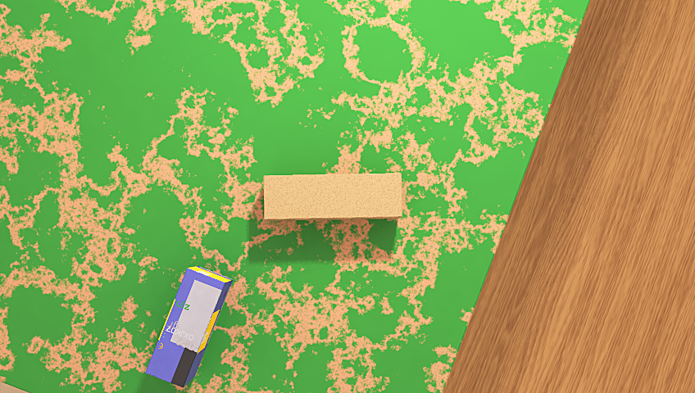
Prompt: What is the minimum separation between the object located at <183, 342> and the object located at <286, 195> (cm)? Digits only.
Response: 8

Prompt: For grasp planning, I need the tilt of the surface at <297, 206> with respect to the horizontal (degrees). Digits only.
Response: 0

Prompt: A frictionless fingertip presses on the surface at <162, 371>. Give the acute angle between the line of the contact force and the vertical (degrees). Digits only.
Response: 0

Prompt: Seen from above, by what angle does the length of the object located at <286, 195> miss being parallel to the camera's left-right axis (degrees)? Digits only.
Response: 1

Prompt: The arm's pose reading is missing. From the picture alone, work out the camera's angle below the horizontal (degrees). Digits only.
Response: 86

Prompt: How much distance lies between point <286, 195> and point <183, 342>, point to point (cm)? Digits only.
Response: 19

